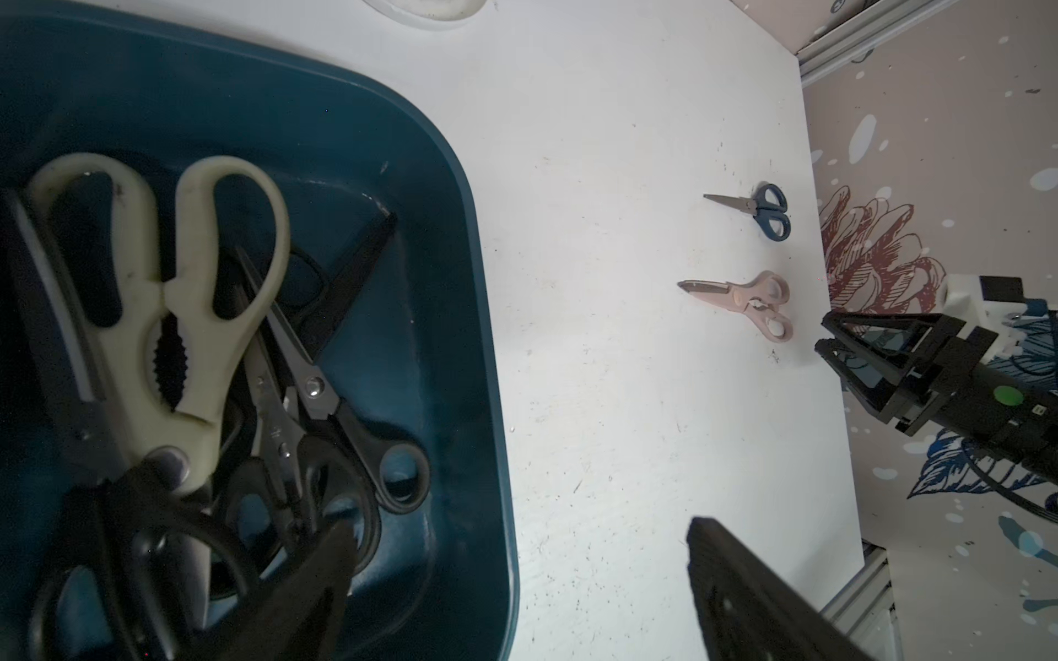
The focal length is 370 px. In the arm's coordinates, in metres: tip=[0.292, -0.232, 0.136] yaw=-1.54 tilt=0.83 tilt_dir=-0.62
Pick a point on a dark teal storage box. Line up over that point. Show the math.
Dark teal storage box: at (400, 171)
Where the gripper would land: (396, 458)
Offset right in the picture: about -0.013 m
Offset up in the picture: about 0.131 m
Picture right, in the arm's axes = (cos(yaw), sin(yaw)) = (cos(-1.54), sin(-1.54)) = (0.031, -1.000)
Picture up, in the arm's axes = (-sin(yaw), cos(yaw)) = (1.000, 0.031)
Move = offset right * picture right + offset up * picture up = -0.013 * (0.031, -1.000) + 0.131 * (1.000, 0.031) = (0.131, 0.017) m
Target = tip + move = (0.292, -0.232) + (0.131, 0.017) = (0.423, -0.215) m
Distance to move = sqrt(0.131^2 + 0.017^2) = 0.132 m
Already lined up (within 0.02 m)? 0.132 >= 0.02, so no
